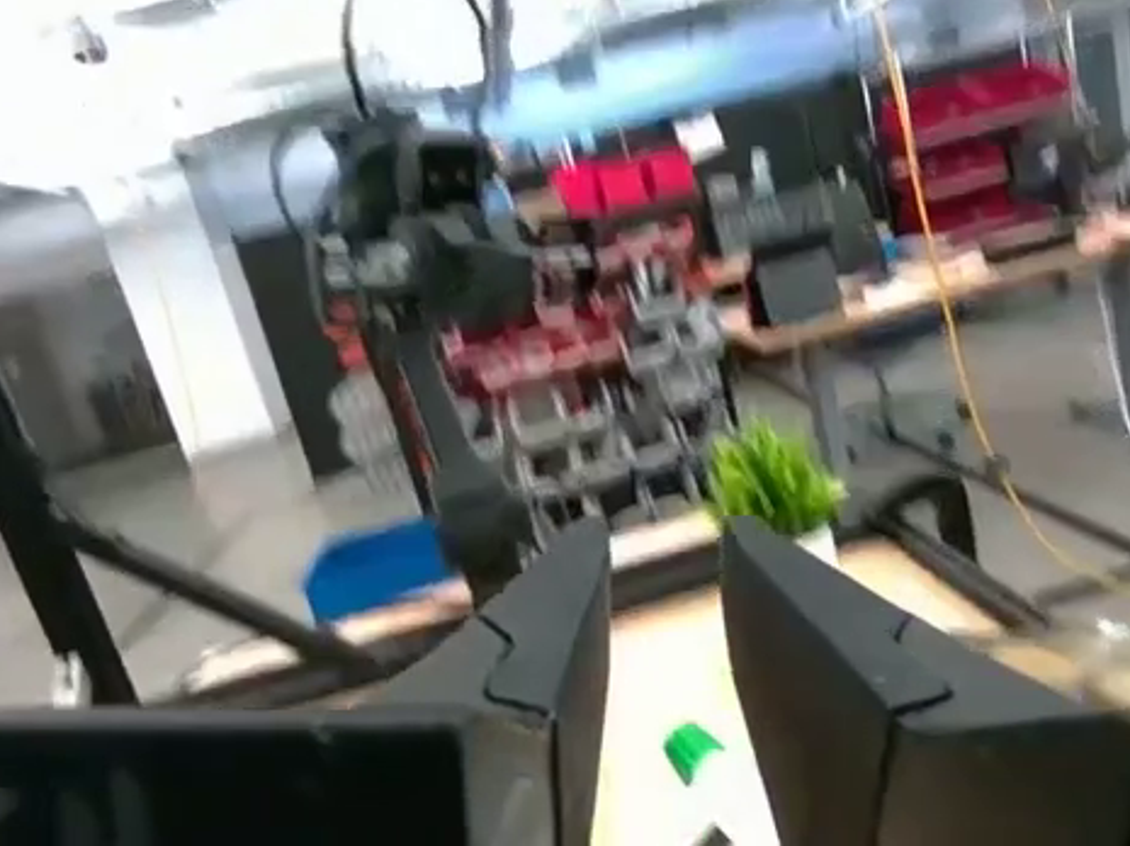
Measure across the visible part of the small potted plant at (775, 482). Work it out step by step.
Real size ≈ 10.6 cm
Edge pixels: (713, 459), (840, 507)
Apparent size = √((840 - 713)² + (507 - 459)²) = 136 px
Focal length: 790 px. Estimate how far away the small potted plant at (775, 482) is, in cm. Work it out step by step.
Depth = focal length · real size / apparent size = 790 · 10.6 / 136 = 61.6 cm
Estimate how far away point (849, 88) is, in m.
4.746
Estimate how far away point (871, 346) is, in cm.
325.9
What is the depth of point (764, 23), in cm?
465.1
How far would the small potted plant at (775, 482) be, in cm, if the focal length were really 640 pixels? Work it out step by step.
Depth = focal length · real size / apparent size = 640 · 10.6 / 136 = 49.9 cm
